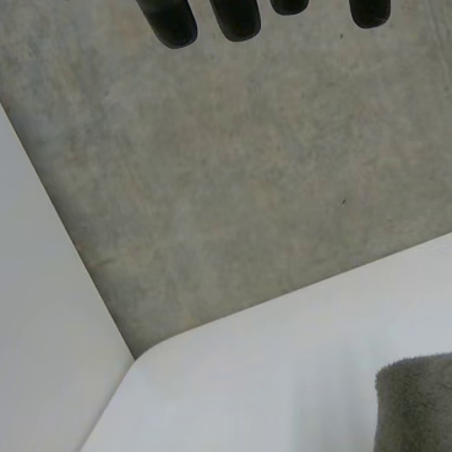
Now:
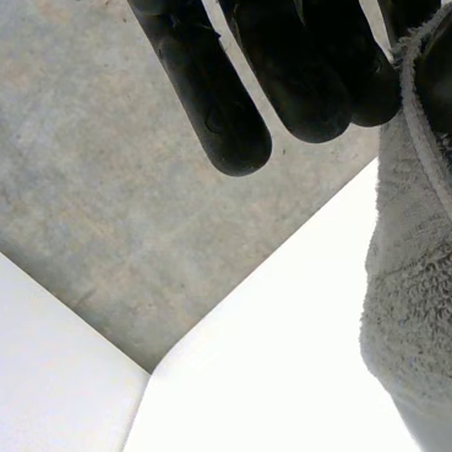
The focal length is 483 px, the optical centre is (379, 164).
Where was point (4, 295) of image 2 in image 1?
[34, 244]
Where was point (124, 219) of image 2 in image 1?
[169, 206]
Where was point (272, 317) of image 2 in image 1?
[271, 387]
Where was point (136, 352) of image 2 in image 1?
[129, 330]
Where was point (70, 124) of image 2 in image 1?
[157, 99]
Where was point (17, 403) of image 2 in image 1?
[6, 373]
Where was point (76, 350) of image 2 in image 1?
[77, 319]
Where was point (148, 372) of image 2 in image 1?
[133, 357]
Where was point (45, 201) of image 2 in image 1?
[106, 161]
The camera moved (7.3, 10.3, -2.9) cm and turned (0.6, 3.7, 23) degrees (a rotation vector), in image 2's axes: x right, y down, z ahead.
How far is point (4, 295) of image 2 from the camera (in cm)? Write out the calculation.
In image 1: (34, 244)
Lens distortion: too large to triangulate
Depth by eye ≈ 56.5 cm
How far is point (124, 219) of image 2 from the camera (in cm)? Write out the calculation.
In image 1: (169, 206)
Lens distortion: small
With the camera's turn undone = (169, 206) rotated by (-0.6, -3.7, -23) degrees = (167, 300)
Parallax in y = 300 - 219 = 81 px
Pixels from centre = 300 - 164 = 136 px
Depth = (focal length · move down - pixels from centre · move ahead) / parallax = (483 · 10.3 - 136 · (-2.9)) / 81 = (4974.9 - (-394.4)) / 81 = 5369.3 / 81 = 66.3 cm
